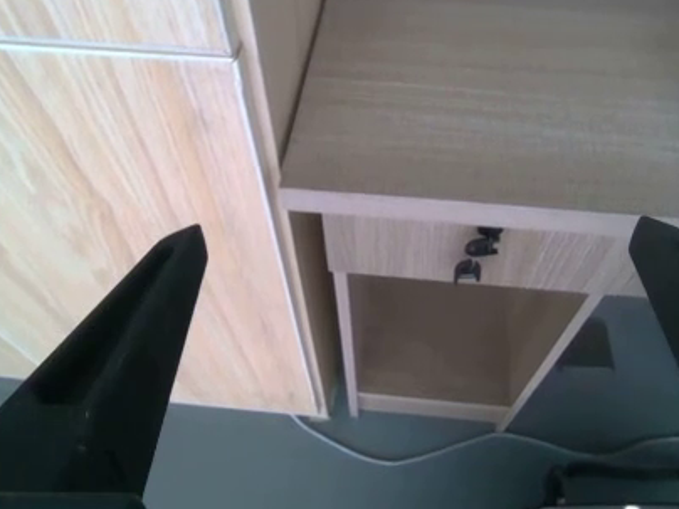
How far is point x=274, y=504 from where the picture was taken?
[1] 139.5 cm [2] 47.1 cm [3] 67.6 cm [4] 97.1 cm
4
how far point x=274, y=504 from point x=37, y=432
[1] 50.9 cm [2] 98.9 cm
2
If I drew a straight line from point x=624, y=89 to point x=264, y=239, how long would it be?
[1] 20.0 cm [2] 35.7 cm
2
Is point x=669, y=430 or is point x=624, y=89 the farther one from the camera?
[1] point x=669, y=430 [2] point x=624, y=89
1
Between point x=256, y=123 and point x=264, y=239, how much farther out is the latter?
[1] 11.2 cm [2] 24.0 cm [3] 7.6 cm [4] 16.4 cm
1
